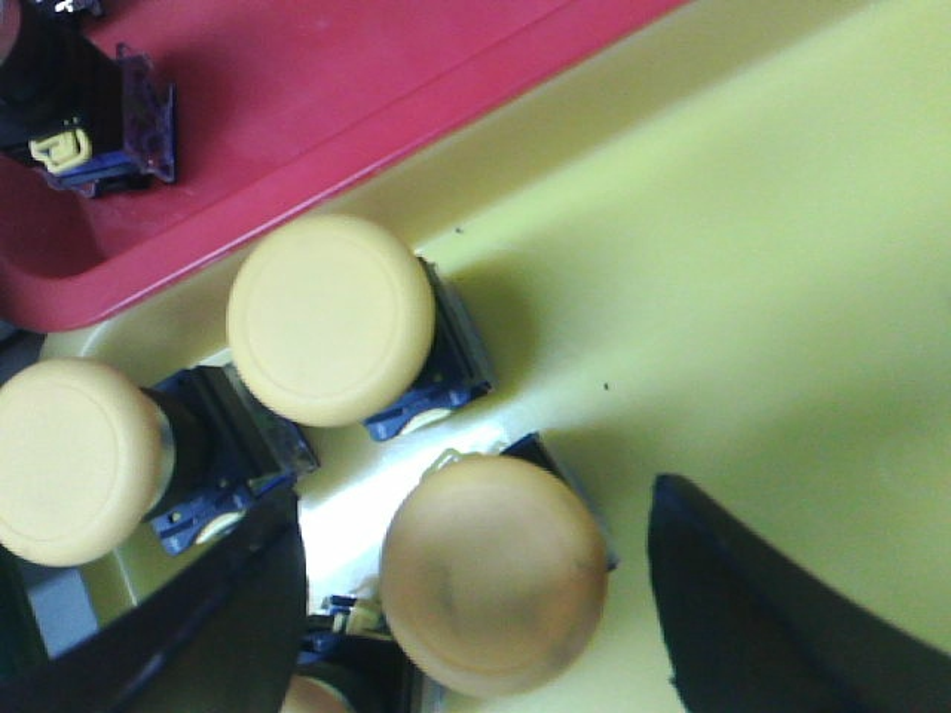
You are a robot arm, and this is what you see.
To grasp the yellow button seen at 332,305, what opening width is needed?
Just about 38 mm.
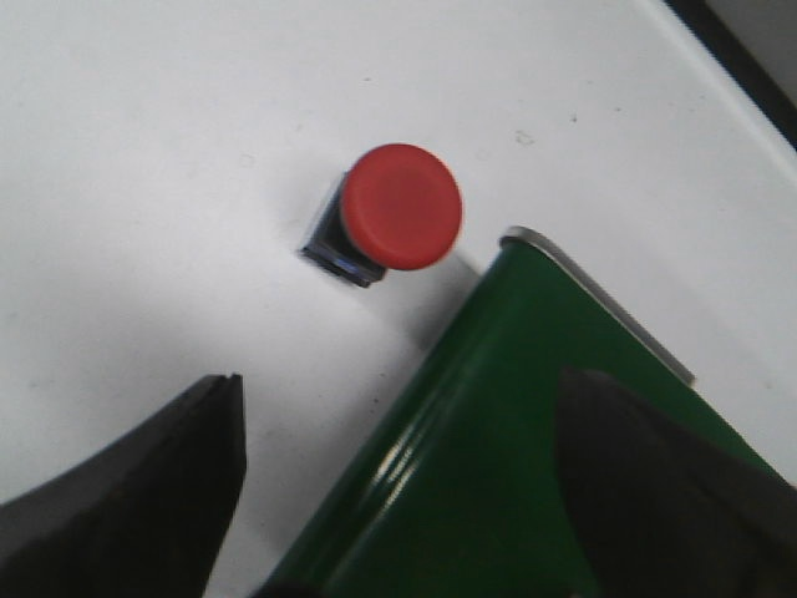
To grasp the red button, what opening width is needed?
Just about 37 mm.
